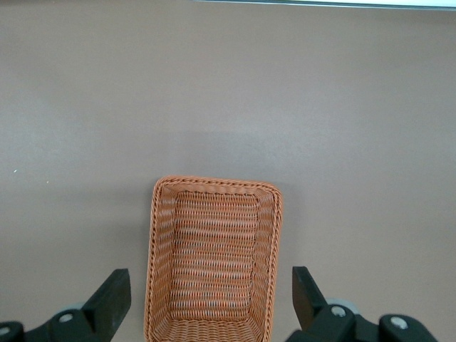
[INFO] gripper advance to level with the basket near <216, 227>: 15.8 inches
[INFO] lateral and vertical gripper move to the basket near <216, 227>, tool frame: left by 0.5 inches; down by 4.0 inches
